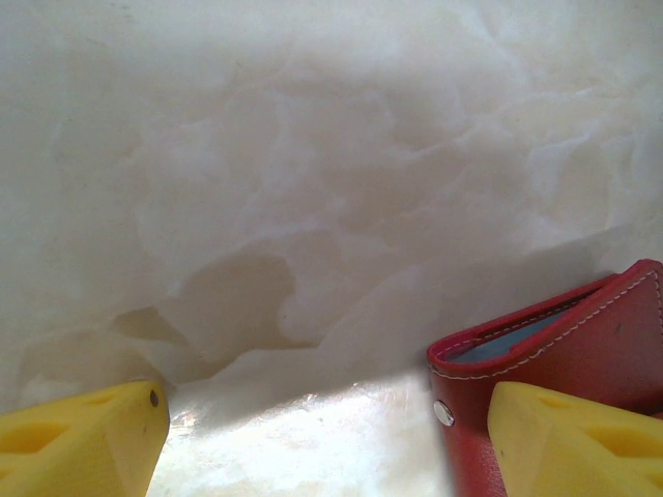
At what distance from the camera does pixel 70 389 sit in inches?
3.44

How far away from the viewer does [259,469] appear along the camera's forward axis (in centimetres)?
10.3

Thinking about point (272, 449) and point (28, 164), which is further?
point (272, 449)

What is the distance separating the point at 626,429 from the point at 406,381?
5.1cm

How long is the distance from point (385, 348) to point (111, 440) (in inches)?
2.57

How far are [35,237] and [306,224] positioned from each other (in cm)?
5.6

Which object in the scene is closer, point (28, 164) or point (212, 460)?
point (28, 164)

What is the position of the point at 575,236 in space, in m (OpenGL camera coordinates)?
(0.074, 0.005, -0.119)

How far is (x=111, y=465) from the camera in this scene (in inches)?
2.83

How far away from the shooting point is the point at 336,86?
9.2 centimetres

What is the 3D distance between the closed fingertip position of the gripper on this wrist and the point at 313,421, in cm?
1.5

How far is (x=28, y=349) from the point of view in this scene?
0.275ft

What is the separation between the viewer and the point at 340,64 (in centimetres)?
9.2

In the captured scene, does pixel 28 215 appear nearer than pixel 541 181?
Yes

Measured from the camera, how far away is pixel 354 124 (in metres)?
0.095

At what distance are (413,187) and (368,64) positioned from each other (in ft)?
0.101

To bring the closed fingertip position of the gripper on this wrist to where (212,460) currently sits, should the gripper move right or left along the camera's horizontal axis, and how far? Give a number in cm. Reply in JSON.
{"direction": "left", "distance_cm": 2.8}

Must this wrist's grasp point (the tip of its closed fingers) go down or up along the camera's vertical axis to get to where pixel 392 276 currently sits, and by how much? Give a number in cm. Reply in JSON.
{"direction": "up", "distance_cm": 2.8}

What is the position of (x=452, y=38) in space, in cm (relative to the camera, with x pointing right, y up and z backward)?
(3.1, 5.2, -9.8)

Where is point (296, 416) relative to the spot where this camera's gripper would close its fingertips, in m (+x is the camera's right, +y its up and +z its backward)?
(-0.008, -0.008, -0.010)

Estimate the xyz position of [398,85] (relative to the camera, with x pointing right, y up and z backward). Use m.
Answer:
(0.017, 0.039, -0.096)

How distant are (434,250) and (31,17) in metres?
0.098

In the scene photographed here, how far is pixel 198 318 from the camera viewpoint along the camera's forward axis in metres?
0.092

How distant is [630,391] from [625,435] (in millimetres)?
50

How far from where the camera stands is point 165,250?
0.088 metres
